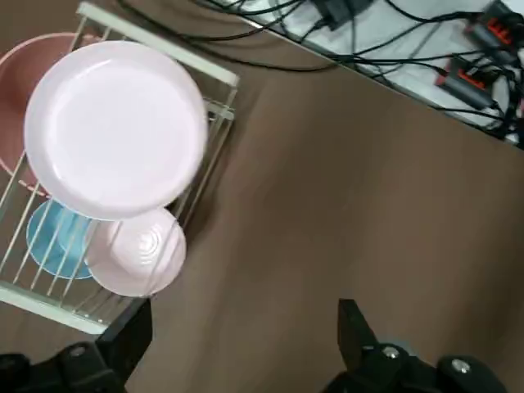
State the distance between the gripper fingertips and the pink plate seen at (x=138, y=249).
approx. 300 mm
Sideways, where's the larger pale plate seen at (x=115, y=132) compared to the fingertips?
left by 153 mm
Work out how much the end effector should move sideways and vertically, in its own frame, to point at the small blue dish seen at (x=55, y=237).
left by 273 mm and down by 32 mm
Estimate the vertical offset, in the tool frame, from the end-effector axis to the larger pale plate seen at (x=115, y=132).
up by 100 mm
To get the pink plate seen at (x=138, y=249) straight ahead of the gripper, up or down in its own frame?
down
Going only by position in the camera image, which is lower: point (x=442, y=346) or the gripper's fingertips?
point (x=442, y=346)
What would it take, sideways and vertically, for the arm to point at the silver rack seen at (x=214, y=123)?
left by 77 mm and up by 130 mm
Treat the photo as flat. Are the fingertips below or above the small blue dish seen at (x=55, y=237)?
below
